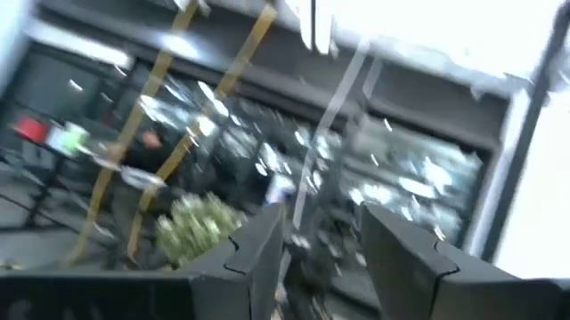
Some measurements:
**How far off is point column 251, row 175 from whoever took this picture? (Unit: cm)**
Roughly 322.7 cm

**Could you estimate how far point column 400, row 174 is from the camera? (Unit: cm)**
Roughly 317.4 cm

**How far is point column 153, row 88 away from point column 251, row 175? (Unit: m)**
Roughly 1.622 m

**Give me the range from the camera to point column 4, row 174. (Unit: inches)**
Roughly 145.4 in

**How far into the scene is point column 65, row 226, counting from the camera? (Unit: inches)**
Roughly 119.8 in

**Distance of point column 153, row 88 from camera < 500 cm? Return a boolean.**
True

